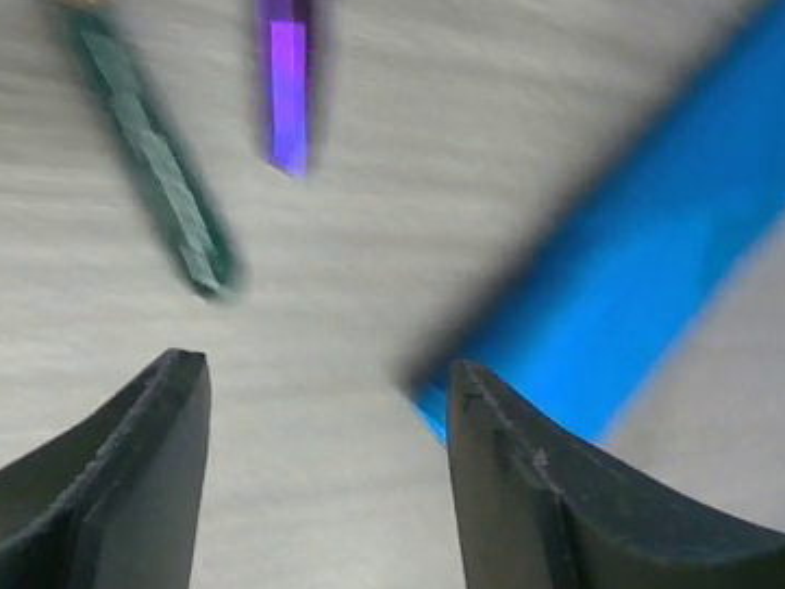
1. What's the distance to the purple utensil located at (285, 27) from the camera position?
~20.5 cm
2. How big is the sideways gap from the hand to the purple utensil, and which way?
left by 1.0 cm
